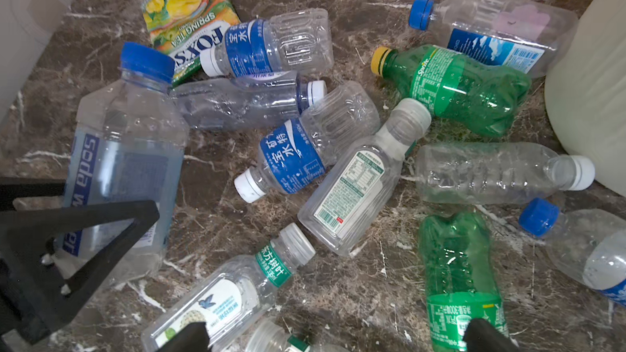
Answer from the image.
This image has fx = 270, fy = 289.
**Which half of the photo, right or left, would you crop off to get rid of the green bottle at pixel column 476, row 94?**
Right.

**Hand placement for shoving the green bottle at pixel column 476, row 94 toward the gripper: right or left side of it, from the camera's view?**
Right.

**Suppose the blue cap at pixel column 143, row 59 moved straight down the image without any sideways drift. Would it end up in the right half of the frame?**
No.

**For the blue cap at pixel column 143, row 59 to be kept by the crop, which half of the frame should be trimmed off, left or right?**
Right.

**Moving straight from the camera at a steady speed, which of the packet at pixel column 187, row 11 or the blue cap at pixel column 143, row 59 would be reached later?**
The packet.

